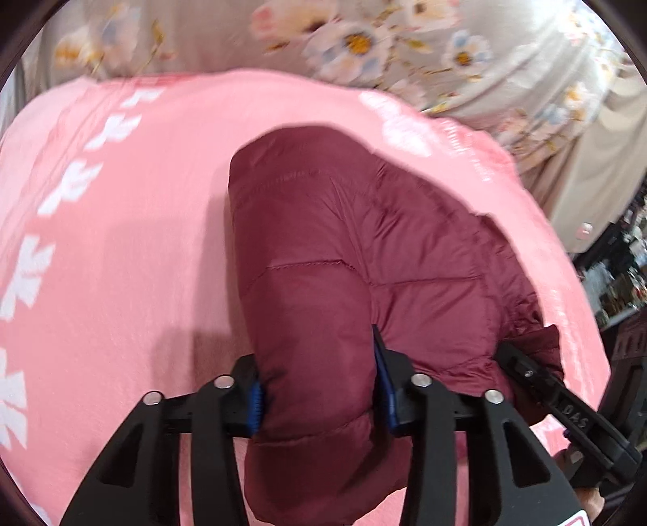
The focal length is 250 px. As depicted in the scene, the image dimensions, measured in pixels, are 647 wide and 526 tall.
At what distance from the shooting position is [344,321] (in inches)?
3.72

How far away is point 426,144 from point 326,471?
1.924ft

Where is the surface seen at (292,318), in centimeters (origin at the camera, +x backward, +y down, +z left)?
(-9.2, 1.8, 1.2)

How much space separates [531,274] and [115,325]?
568 mm

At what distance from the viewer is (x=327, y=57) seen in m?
0.449

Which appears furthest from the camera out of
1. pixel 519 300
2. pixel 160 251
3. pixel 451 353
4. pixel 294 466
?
pixel 160 251

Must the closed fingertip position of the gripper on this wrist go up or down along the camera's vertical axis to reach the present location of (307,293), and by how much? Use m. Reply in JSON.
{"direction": "up", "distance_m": 0.026}

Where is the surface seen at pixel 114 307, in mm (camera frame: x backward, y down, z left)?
(-149, 30, 173)

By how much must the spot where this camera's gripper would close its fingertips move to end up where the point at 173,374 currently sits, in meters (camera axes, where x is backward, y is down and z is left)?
(-0.012, 0.038, 0.108)

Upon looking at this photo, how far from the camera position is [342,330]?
91mm

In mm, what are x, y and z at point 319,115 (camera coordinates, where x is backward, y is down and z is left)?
(-399, -287, 11)

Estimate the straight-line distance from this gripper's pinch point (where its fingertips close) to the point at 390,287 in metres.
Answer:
0.048

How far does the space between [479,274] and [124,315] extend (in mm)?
278

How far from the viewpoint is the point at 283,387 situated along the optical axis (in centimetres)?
8.0

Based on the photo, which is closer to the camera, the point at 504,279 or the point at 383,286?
the point at 383,286

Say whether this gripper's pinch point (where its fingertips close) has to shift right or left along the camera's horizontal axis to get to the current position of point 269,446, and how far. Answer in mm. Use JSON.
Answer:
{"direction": "left", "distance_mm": 20}

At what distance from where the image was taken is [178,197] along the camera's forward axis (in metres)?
0.229

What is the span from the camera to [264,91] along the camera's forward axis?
40.3 cm

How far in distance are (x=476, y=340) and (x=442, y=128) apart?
0.713m

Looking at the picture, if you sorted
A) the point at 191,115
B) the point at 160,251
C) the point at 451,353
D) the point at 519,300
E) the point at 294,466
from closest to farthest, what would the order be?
the point at 294,466, the point at 451,353, the point at 519,300, the point at 160,251, the point at 191,115

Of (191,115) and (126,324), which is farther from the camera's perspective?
(191,115)

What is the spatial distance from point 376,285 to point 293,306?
0.065 meters

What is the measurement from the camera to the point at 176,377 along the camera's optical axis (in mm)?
142

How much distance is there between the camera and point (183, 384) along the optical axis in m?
0.141

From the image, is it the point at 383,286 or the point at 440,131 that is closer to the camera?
the point at 383,286

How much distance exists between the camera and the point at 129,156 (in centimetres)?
24.9

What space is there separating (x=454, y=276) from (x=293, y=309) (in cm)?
11.9
